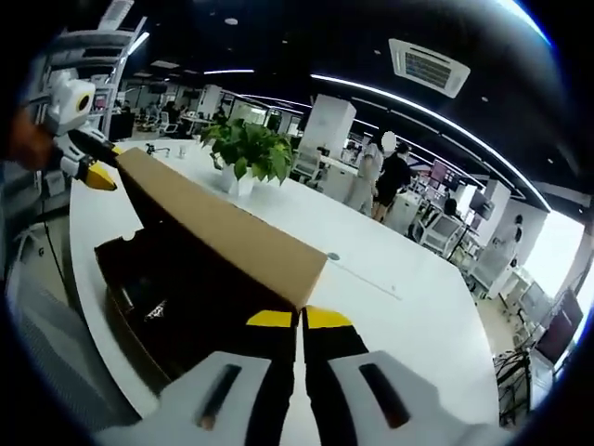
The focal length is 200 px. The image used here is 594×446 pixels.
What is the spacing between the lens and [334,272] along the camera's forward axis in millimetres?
508

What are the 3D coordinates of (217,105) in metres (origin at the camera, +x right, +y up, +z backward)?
(-2.971, 4.237, -5.937)

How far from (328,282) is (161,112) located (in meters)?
6.57

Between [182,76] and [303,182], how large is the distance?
236.09 inches

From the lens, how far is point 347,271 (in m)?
0.53

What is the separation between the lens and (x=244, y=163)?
60.6 centimetres

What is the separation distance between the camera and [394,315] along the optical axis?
16.04 inches

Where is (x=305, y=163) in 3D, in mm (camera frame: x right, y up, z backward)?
(149, 1029, -3463)

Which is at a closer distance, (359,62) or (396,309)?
(396,309)

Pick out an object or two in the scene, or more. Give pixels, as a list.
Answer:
- shoe box [139, 311]

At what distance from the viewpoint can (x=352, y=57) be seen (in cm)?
253.3

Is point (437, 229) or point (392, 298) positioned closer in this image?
point (392, 298)

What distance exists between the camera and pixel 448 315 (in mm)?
441

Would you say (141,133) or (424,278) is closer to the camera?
(424,278)

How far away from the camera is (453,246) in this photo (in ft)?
9.02

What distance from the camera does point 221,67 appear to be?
4390 mm

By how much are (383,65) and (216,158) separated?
11.334 feet

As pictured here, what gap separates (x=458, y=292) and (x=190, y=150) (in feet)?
5.97
